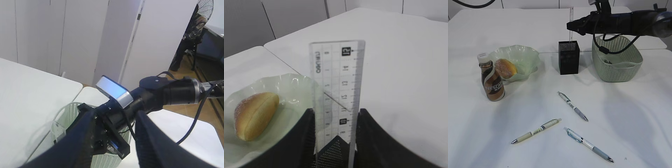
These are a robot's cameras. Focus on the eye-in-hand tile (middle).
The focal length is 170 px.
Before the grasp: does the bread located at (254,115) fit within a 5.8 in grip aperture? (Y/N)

Y

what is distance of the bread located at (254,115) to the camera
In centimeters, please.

I'd estimate 32.3 cm.

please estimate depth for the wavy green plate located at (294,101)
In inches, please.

Estimated at 16.1 in.

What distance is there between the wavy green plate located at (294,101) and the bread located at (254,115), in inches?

About 4.0 in apart.

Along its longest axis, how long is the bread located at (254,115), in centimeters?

Around 10.3 cm, longest side.

